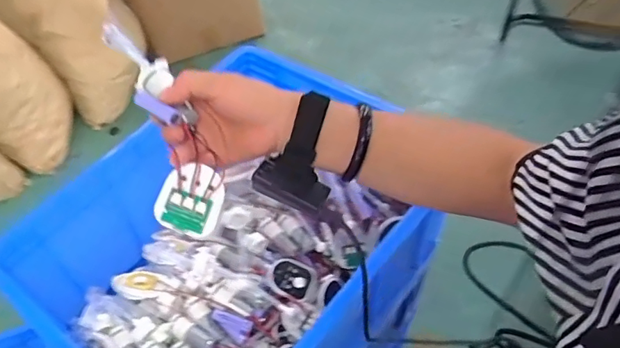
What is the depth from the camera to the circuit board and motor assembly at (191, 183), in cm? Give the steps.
Edge pixels: (120, 29), (180, 234)
True span across the line of sight ~ 18.7 cm
Span in pixels = sqrt((180 - 120)**2 + (234 - 29)**2) = 214 px
Focal length ~ 510 px
Distance from the camera = focal length * true span / span in pixels = 510 * 18.7 / 214 = 44.6 cm
